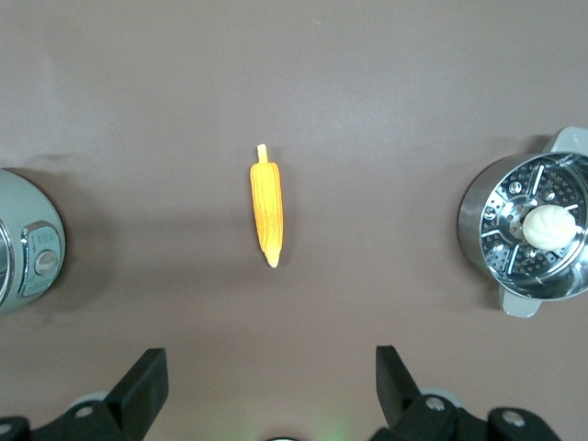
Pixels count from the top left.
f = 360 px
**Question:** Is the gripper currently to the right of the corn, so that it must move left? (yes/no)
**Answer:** yes

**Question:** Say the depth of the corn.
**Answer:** approximately 58.0cm

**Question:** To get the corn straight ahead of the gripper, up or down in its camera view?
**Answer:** up

